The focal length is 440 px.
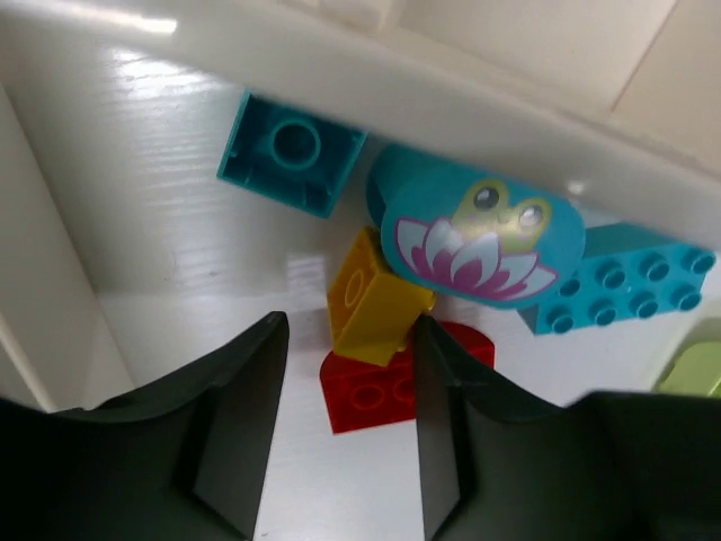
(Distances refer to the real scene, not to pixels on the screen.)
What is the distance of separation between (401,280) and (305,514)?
0.169m

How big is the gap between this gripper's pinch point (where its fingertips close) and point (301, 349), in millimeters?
33

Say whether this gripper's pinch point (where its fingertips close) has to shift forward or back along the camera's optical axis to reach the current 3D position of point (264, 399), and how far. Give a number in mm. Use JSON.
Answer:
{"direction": "back", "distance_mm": 30}

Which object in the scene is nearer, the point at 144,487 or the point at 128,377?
the point at 144,487

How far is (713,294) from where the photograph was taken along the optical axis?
0.618ft

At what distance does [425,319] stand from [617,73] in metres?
0.095

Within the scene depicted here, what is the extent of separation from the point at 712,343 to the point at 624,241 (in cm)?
8.2

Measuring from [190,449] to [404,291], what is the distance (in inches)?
2.95

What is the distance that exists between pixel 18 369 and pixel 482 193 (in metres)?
0.122

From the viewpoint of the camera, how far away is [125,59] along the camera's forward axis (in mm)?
115

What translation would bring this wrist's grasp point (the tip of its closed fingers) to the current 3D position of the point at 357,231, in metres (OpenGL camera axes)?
(0.005, 0.031, -0.001)

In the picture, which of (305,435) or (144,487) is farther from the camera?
(305,435)

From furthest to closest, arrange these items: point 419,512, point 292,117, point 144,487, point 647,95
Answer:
point 419,512
point 647,95
point 292,117
point 144,487

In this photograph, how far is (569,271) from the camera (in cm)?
13.4

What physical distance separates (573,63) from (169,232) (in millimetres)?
134

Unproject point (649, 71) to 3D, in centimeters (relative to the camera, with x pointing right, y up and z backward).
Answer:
(8.8, 6.2, -13.3)

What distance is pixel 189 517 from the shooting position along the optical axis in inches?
3.02

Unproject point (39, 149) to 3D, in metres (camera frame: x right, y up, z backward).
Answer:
(-0.090, 0.035, -0.123)

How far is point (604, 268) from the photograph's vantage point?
151 mm

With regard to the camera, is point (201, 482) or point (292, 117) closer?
point (201, 482)

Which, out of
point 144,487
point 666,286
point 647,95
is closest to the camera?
point 144,487

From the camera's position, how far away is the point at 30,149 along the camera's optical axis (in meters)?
0.123

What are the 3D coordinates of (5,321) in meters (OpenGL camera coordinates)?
(-0.081, -0.011, -0.100)

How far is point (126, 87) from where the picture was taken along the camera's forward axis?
11.8 cm

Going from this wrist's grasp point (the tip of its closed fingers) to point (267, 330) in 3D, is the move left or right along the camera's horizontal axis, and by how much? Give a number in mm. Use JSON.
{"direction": "left", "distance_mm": 20}

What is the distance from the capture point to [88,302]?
0.472ft

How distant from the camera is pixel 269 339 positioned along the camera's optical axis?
12.5 centimetres
